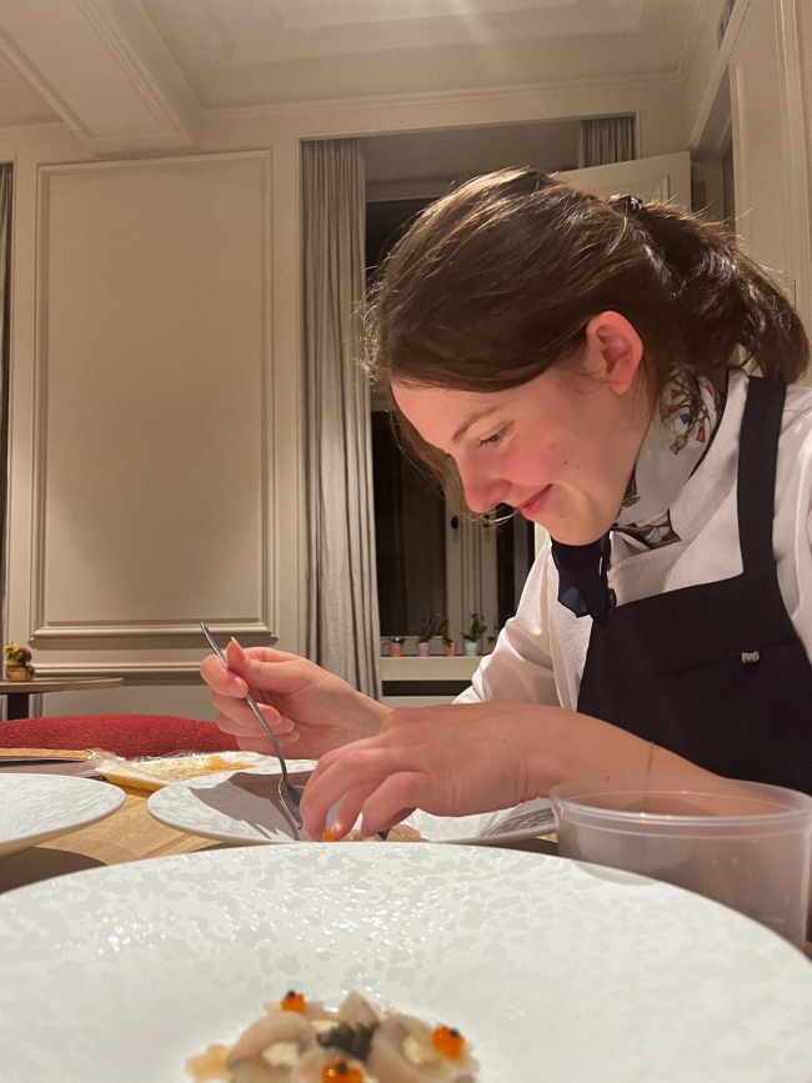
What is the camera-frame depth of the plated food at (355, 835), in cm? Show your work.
Edges: (324, 834), (420, 834)
True span across the view: about 7.6 cm
Apparent span = 420 - 324 = 96 px
Focal length: about 850 px
Depth = focal length * true span / apparent span = 850 * 7.6 / 96 = 67.3 cm
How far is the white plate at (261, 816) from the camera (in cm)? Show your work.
Edges: (148, 803), (551, 806)
True span across the view: about 32.2 cm
Apparent span = sqrt((551 - 148)^2 + (806 - 803)^2) = 403 px
Depth = focal length * true span / apparent span = 850 * 32.2 / 403 = 67.9 cm
